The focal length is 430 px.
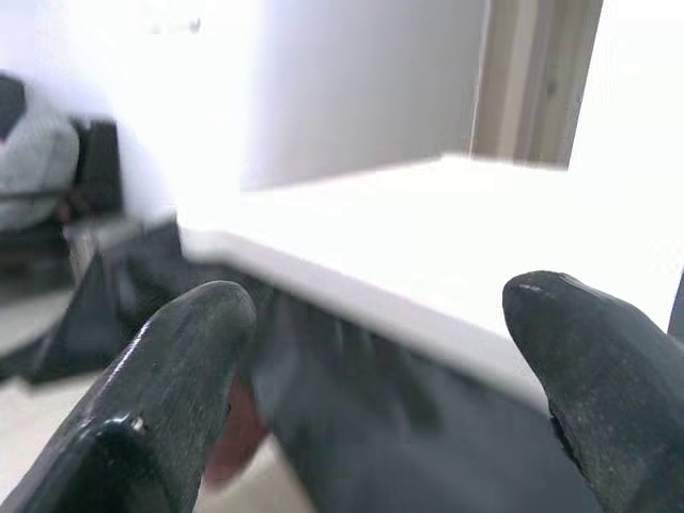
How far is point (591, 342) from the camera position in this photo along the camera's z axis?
0.238 feet

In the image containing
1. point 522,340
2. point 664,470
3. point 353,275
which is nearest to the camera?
point 664,470

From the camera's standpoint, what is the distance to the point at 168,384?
64 millimetres

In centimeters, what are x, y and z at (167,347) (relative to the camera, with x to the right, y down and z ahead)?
(-2.8, 1.5, 6.9)

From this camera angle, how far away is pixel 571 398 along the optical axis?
0.078 m

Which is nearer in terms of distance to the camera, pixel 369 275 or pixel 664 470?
pixel 664 470

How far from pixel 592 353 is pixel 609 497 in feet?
0.075

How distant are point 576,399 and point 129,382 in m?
0.073

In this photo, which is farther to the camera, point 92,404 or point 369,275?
point 369,275

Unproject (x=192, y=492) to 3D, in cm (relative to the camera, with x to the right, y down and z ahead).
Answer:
(-2.5, 4.0, 7.2)

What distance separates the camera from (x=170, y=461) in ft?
0.206

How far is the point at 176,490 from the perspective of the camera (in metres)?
0.065

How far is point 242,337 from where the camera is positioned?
9.7cm

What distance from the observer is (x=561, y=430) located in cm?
8.6

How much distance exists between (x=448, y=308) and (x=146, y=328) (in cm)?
18.2

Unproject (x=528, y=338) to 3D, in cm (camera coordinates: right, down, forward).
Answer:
(4.0, 1.9, 9.3)

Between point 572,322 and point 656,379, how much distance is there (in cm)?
1.8

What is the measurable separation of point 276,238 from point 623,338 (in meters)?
0.281

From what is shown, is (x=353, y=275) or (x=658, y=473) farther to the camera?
(x=353, y=275)

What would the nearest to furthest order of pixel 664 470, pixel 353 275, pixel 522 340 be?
pixel 664 470 < pixel 522 340 < pixel 353 275

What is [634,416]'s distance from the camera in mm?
63

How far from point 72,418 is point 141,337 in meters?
0.016

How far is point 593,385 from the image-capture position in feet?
0.234
